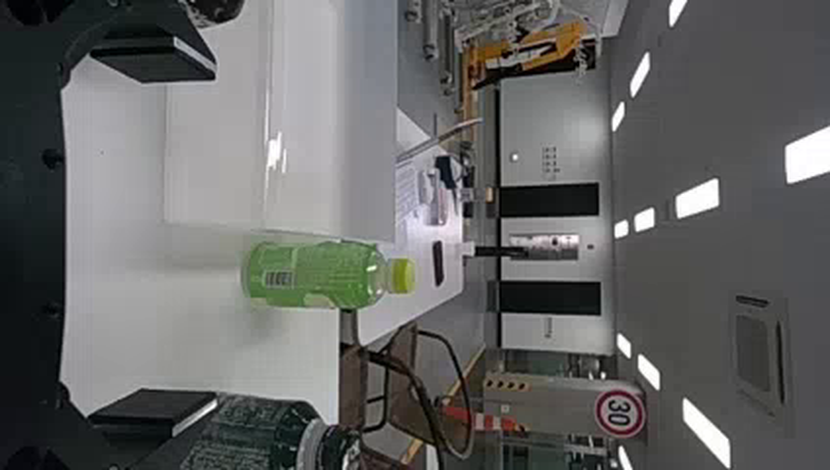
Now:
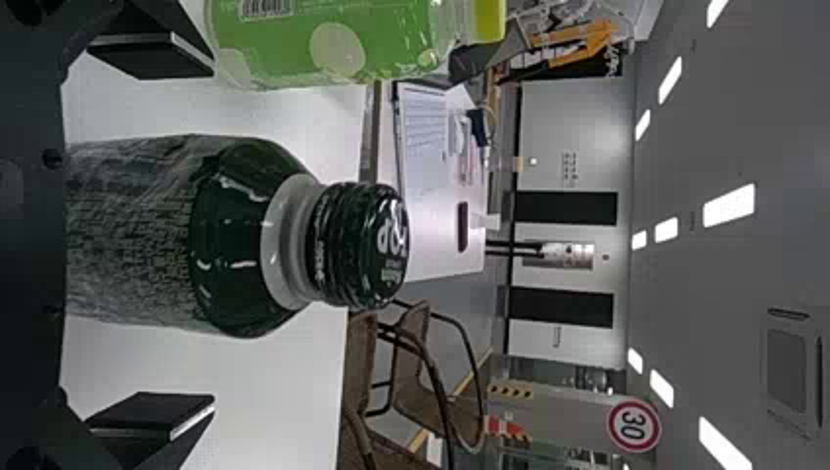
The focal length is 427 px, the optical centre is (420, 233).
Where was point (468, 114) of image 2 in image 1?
[437, 164]
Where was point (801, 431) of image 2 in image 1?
[767, 408]
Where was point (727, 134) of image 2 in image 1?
[693, 129]
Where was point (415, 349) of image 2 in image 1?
[404, 372]
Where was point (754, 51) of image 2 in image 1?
[712, 52]
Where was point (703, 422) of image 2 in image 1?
[686, 403]
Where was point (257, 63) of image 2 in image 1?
[272, 302]
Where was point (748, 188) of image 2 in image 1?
[713, 183]
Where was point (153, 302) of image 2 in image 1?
out of view
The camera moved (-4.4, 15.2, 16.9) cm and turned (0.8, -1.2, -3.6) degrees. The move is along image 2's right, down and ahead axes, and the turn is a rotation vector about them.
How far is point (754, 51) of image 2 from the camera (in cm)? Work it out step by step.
In image 1: (712, 52)
Lens distortion: small
With the camera's turn undone = (712, 52) rotated by (-0.8, 1.2, 3.6) degrees = (734, 75)
Disparity in y = 75 - 51 = 24 px
Pixels from centre = 75 - 233 = -158 px
Depth = (focal length · move down - pixels from centre · move ahead) / disparity = (427 · 15.2 - (-158) · 16.9) / 24 = (6490.4 - (-2670.2)) / 24 = 9160.6 / 24 = 381.7 cm
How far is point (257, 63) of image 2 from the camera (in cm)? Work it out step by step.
In image 1: (272, 302)
Lens distortion: small
With the camera's turn undone = (272, 302) rotated by (-0.8, 1.2, 3.6) degrees = (277, 299)
Disparity in y = 299 - 63 = 236 px
Pixels from centre = 299 - 233 = 66 px
Depth = (focal length · move down - pixels from centre · move ahead) / disparity = (427 · 15.2 - 66 · 16.9) / 236 = (6490.4 - 1115.4) / 236 = 5375 / 236 = 22.8 cm
